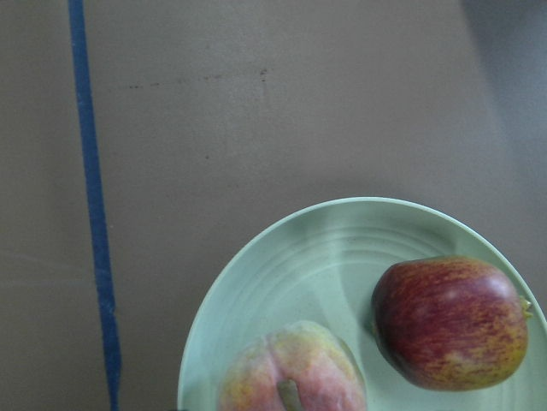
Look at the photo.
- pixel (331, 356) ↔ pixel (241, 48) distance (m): 0.218
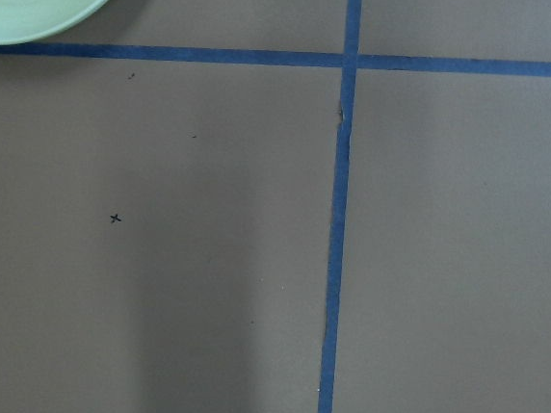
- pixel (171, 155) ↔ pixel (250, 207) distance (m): 0.071
